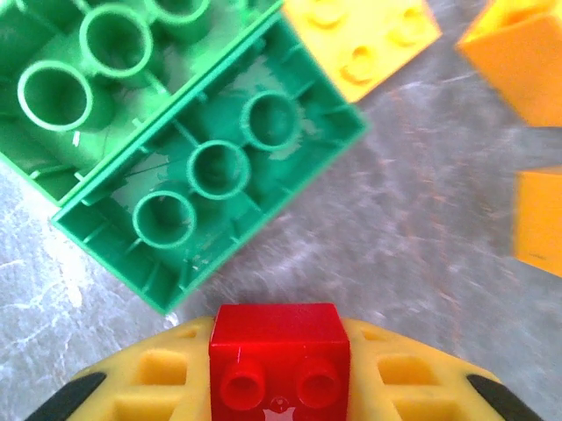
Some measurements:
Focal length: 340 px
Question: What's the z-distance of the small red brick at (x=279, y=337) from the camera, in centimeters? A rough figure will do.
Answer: Looks like 7 centimeters.

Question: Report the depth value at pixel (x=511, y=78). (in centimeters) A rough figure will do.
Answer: Approximately 10 centimeters.

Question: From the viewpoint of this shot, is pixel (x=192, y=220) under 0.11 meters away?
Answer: yep

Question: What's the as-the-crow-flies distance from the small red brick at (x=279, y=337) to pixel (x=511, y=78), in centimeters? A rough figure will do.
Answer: 10 centimeters

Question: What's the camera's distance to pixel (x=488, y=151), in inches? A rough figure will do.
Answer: Maybe 4 inches.

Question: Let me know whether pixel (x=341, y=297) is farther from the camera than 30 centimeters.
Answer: nope

